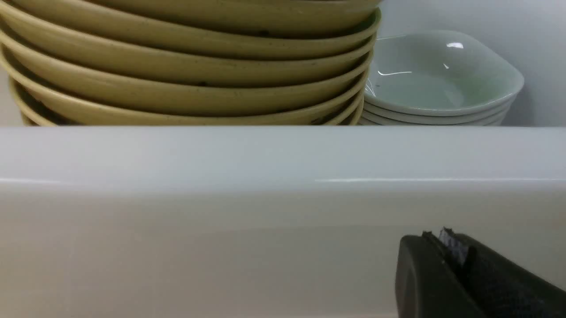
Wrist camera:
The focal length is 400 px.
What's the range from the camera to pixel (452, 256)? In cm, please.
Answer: approx. 10.2 cm
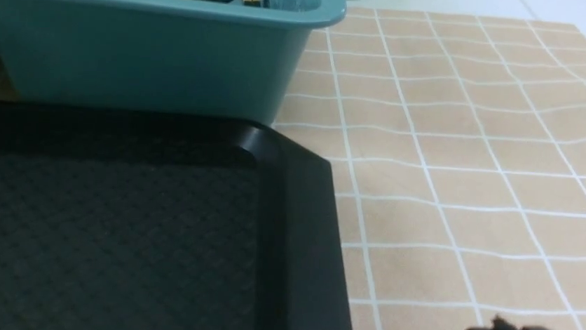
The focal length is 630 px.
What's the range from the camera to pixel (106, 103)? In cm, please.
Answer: approx. 39.9 cm
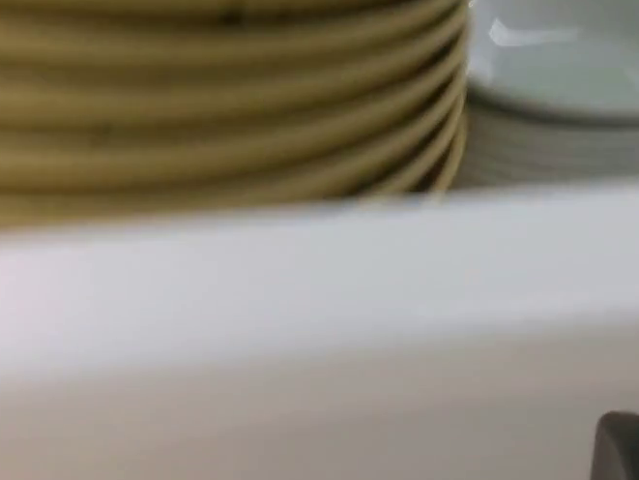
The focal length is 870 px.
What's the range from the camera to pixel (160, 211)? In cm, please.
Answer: approx. 19.3 cm
